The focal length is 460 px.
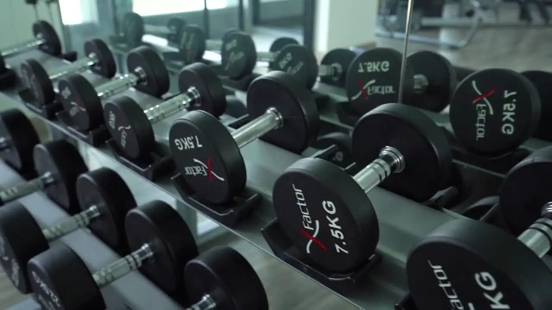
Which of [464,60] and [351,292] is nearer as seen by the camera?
[351,292]

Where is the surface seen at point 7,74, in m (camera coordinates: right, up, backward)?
(-0.95, 0.28, -1.63)

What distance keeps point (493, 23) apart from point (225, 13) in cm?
293

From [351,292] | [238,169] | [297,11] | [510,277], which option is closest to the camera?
[510,277]

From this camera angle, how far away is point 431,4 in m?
4.56

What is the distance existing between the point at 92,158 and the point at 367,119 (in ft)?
5.61

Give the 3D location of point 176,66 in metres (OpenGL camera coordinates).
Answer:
(-0.41, 0.36, -1.90)

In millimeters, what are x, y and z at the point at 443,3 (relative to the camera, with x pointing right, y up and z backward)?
(1719, 1555, -4754)

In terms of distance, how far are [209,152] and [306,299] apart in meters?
0.78

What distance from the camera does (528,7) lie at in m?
4.67

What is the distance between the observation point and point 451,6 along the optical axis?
218 inches

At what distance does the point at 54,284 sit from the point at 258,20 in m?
3.54

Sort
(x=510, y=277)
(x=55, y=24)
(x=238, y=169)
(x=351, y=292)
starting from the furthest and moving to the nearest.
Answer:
1. (x=55, y=24)
2. (x=238, y=169)
3. (x=351, y=292)
4. (x=510, y=277)

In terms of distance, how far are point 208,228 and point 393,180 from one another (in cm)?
104

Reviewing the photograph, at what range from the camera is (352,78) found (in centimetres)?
122

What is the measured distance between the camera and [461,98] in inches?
40.3

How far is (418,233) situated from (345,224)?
0.19 m

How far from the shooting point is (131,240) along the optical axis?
1056 millimetres

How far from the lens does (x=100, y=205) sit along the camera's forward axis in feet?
3.75

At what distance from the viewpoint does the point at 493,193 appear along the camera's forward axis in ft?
3.48

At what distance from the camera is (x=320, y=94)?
4.67 feet

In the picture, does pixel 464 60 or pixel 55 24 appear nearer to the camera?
pixel 55 24

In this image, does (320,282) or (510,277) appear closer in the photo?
(510,277)
